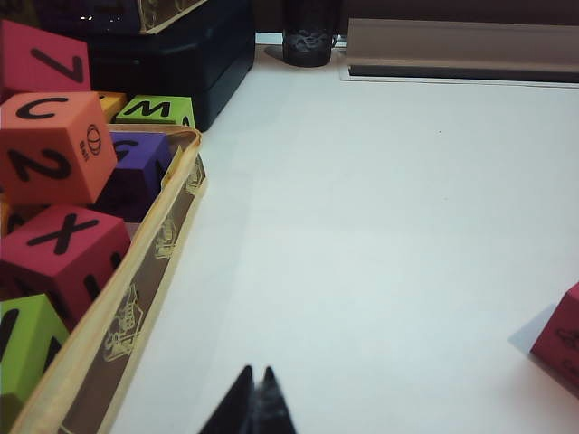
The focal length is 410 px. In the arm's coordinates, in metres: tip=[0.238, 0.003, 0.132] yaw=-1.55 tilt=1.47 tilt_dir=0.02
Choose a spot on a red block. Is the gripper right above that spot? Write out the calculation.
Red block: pixel (65, 253)
Going straight down, the gripper lands: below the picture
Error right in the picture ~ -0.113 m
Error up in the picture ~ 0.108 m
Picture right, in the arm's axes = (cos(yaw), sin(yaw)) = (cos(-1.55), sin(-1.55)) = (0.021, -1.000)
Picture up, in the arm's axes = (-sin(yaw), cos(yaw)) = (1.000, 0.021)
Move = error right * picture right + error up * picture up = -0.113 * (0.021, -1.000) + 0.108 * (1.000, 0.021) = (0.106, 0.115) m
Target = tip + move = (0.238, 0.003) + (0.106, 0.115) = (0.344, 0.118) m
Distance to move = sqrt(0.106**2 + 0.115**2) = 0.156 m
Lined up (within 0.02 m)? 0.156 >= 0.02, so no
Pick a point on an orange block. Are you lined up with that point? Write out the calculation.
Orange block: pixel (57, 149)
Going straight down, the gripper lands: below the picture
Error right in the picture ~ -0.125 m
Error up in the picture ~ 0.151 m
Picture right, in the arm's axes = (cos(yaw), sin(yaw)) = (cos(-1.55), sin(-1.55)) = (0.021, -1.000)
Picture up, in the arm's axes = (-sin(yaw), cos(yaw)) = (1.000, 0.021)
Move = error right * picture right + error up * picture up = -0.125 * (0.021, -1.000) + 0.151 * (1.000, 0.021) = (0.148, 0.128) m
Target = tip + move = (0.238, 0.003) + (0.148, 0.128) = (0.386, 0.131) m
Distance to move = sqrt(0.148**2 + 0.128**2) = 0.196 m
Lined up (within 0.02 m)? 0.196 >= 0.02, so no
